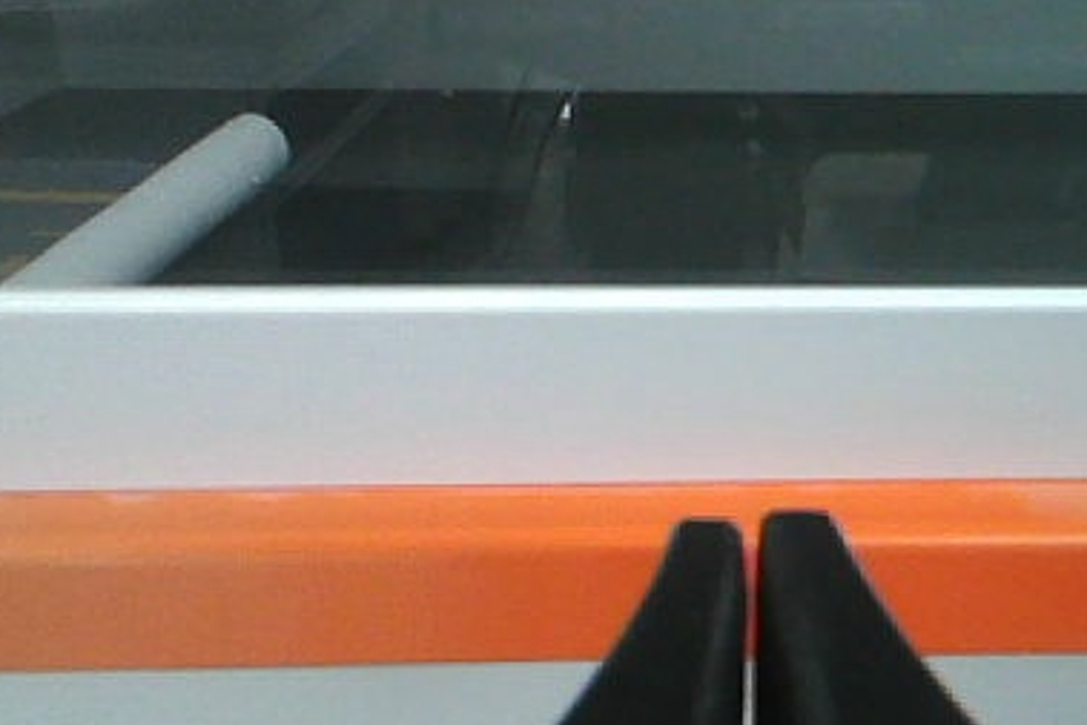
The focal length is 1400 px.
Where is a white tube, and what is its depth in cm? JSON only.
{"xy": [199, 187], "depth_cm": 62.9}
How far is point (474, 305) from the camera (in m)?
0.244
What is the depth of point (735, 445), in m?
0.257
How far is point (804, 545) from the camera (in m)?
0.109
